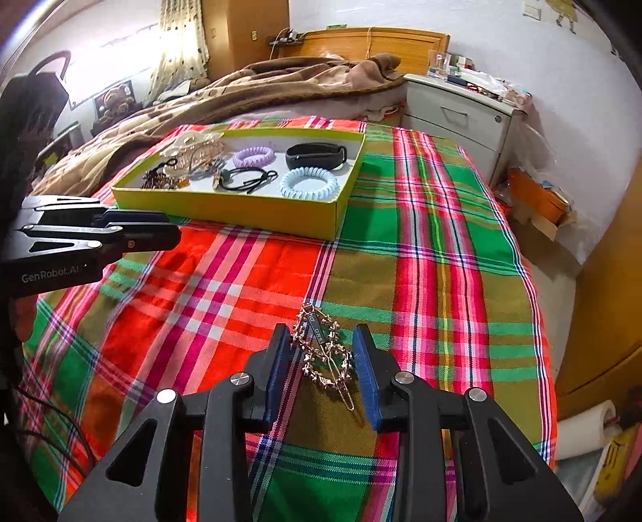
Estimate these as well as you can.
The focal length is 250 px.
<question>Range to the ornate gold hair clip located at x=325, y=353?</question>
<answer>Approximately 12.3 centimetres.</answer>
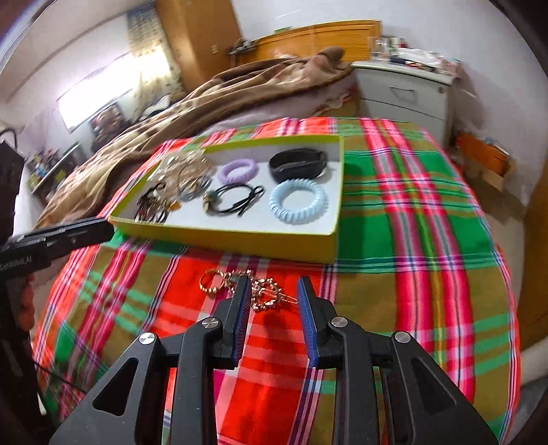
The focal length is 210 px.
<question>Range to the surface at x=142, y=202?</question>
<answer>Approximately 23.9 centimetres.</answer>
